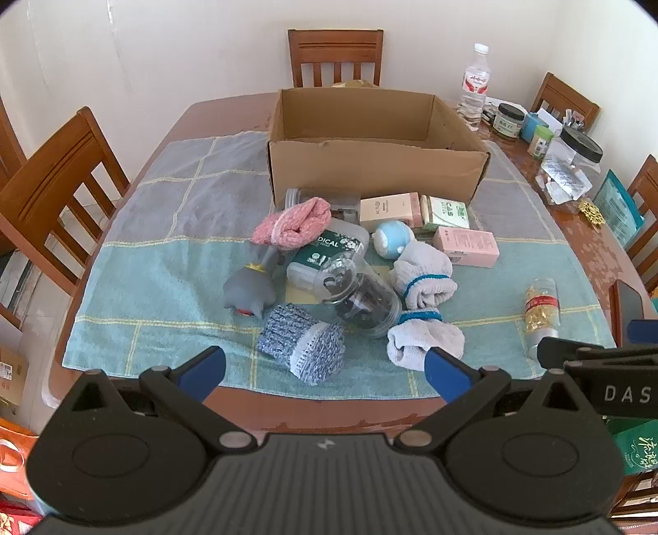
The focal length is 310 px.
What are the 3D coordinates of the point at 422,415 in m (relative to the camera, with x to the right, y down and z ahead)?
(0.090, 0.129, 0.254)

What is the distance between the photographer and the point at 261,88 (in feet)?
3.744

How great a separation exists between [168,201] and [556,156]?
2.301 ft

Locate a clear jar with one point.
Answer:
(358, 296)

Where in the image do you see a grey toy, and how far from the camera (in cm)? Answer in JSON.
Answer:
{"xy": [249, 290], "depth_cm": 29.4}

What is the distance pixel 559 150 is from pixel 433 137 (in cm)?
25.9

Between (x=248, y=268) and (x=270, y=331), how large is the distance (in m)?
0.069

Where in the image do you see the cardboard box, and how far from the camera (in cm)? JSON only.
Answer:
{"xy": [370, 169], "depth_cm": 36.1}

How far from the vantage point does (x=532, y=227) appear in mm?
409

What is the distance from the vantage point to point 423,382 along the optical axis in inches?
10.70

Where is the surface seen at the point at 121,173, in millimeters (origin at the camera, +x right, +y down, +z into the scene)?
(-550, -278, 657)

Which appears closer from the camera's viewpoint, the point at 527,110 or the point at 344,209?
the point at 344,209

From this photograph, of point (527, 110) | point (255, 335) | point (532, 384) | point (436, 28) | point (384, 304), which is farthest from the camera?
point (527, 110)

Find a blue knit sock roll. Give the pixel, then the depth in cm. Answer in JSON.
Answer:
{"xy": [302, 344], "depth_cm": 25.4}

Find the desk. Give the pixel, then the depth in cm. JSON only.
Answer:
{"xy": [230, 111], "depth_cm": 64.9}

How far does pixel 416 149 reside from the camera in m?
0.336

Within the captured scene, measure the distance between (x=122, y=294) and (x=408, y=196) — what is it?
0.386 metres

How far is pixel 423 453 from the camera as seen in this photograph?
0.055m

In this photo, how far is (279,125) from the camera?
1.432ft

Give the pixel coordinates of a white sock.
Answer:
[426,340]

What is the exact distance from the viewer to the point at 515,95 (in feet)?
3.744

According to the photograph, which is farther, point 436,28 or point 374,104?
point 436,28

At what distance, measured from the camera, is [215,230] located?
0.388 metres
